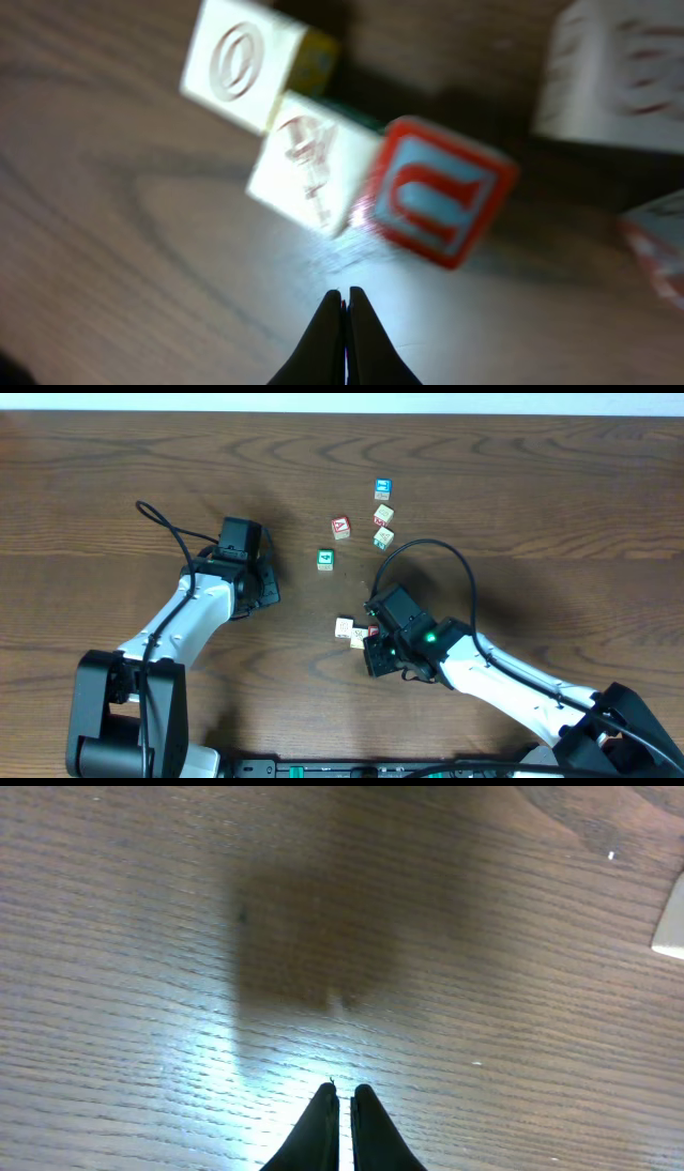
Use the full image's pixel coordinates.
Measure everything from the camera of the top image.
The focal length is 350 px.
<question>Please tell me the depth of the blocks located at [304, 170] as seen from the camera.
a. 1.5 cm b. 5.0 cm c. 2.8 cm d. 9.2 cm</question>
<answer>d</answer>
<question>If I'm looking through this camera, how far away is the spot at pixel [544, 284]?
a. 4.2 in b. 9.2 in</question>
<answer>a</answer>
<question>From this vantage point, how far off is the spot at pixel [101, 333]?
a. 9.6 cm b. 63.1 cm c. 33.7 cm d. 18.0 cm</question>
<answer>d</answer>
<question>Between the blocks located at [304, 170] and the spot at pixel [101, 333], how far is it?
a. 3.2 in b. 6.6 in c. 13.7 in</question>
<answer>b</answer>
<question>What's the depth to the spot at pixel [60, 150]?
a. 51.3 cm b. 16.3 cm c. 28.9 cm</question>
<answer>b</answer>
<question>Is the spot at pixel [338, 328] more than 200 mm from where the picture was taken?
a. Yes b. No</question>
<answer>b</answer>
